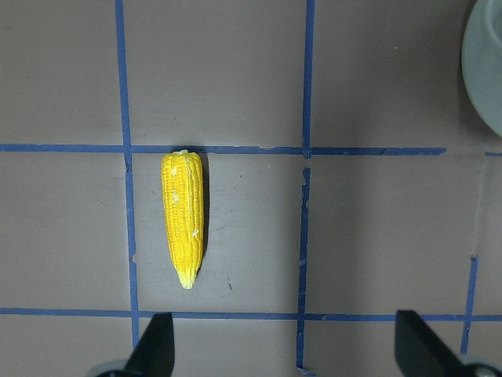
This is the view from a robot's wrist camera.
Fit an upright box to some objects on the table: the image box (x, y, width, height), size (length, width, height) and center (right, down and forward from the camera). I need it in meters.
- yellow corn cob: [161, 150, 43, 139]; [0.155, 0.042, 0.041]; [-0.072, 0.035, 0.418] m

